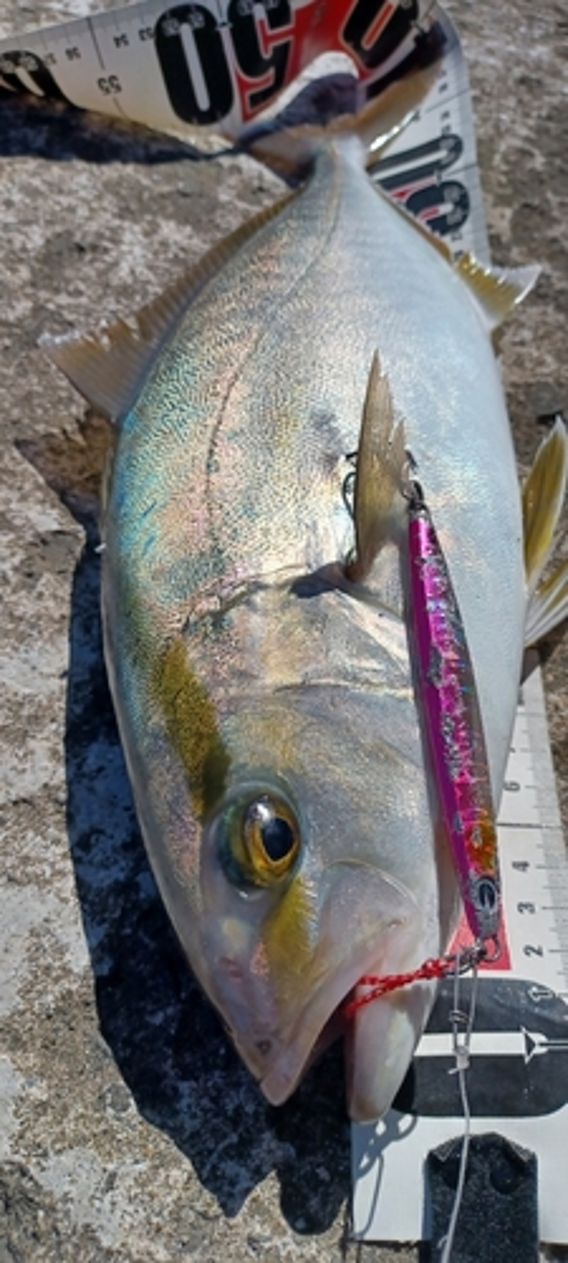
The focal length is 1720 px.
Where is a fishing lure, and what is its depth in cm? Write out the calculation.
Position in the image: (453, 723)
Edge pixels: (412, 481), (488, 940)
Size in pixels = sqrt((488 - 412)**2 + (940 - 481)**2) = 465 px
Real size ~ 9.8 cm
Depth = focal length * real size / size in pixels = 1720 * 9.8 / 465 = 36.2 cm
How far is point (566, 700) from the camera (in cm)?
46.7
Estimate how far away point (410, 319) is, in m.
0.452
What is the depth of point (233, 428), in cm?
40.7
